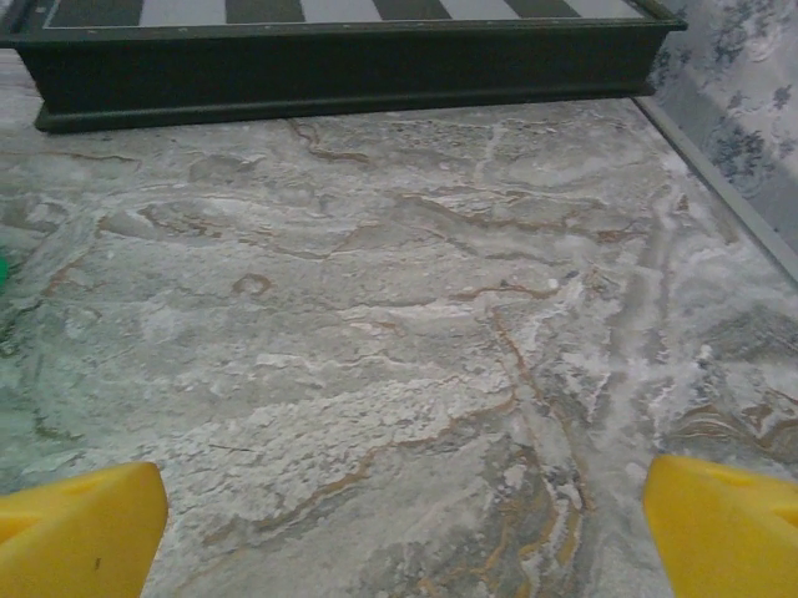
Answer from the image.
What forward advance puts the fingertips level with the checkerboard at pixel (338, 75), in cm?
21.5
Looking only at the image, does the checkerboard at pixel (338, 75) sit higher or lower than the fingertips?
higher
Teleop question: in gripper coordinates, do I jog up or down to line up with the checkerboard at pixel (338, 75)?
up
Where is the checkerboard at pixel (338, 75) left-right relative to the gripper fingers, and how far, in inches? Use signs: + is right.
-1.3
